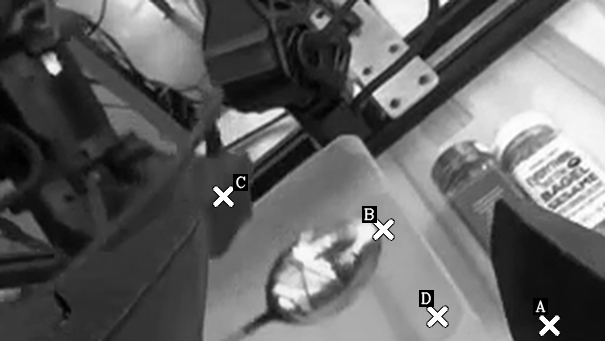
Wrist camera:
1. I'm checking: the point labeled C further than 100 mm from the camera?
Yes.
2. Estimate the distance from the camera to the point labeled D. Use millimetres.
468 mm.
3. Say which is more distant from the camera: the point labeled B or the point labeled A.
The point labeled B.
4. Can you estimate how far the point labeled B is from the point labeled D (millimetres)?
88 mm.
